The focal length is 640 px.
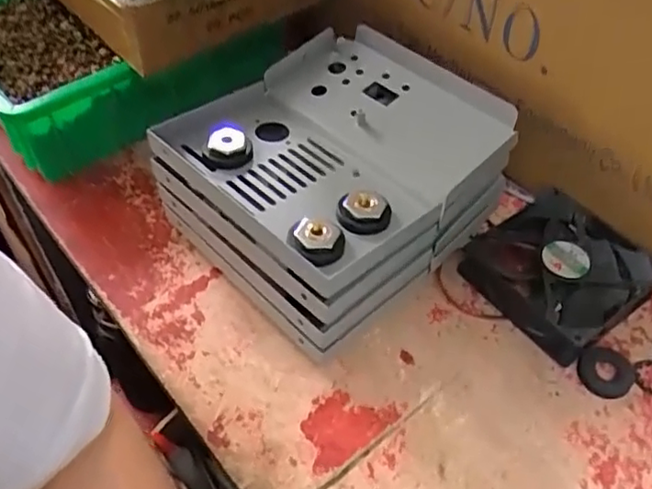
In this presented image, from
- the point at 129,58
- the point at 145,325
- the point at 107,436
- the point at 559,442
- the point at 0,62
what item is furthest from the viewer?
the point at 0,62

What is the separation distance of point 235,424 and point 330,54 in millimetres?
243

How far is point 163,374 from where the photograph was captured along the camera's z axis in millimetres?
370

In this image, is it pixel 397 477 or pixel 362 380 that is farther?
pixel 362 380

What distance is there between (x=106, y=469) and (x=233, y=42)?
304mm

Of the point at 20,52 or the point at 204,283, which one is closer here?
the point at 204,283

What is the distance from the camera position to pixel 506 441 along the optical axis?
1.140 ft

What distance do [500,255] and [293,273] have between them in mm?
157

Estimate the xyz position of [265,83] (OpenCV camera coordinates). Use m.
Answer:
(-0.041, -0.109, 0.431)

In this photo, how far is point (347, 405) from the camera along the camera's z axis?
360mm

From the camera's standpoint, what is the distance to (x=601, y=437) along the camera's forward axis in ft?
1.157

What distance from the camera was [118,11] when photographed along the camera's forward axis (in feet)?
1.348

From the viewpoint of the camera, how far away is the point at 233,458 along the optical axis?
1.118 feet

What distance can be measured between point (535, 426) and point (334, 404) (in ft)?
0.368

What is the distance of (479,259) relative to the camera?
41.5 cm

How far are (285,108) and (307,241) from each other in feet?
0.451

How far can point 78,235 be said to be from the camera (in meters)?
0.439

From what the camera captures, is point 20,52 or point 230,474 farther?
point 20,52

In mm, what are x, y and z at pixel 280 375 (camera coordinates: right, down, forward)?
(-26, 76, 371)

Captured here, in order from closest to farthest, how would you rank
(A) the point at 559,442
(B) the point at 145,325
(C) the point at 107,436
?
1. (C) the point at 107,436
2. (A) the point at 559,442
3. (B) the point at 145,325

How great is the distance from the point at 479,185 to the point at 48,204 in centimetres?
30.0

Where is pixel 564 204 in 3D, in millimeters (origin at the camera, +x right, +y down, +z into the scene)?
(161, -27, 431)

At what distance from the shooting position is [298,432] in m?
0.350
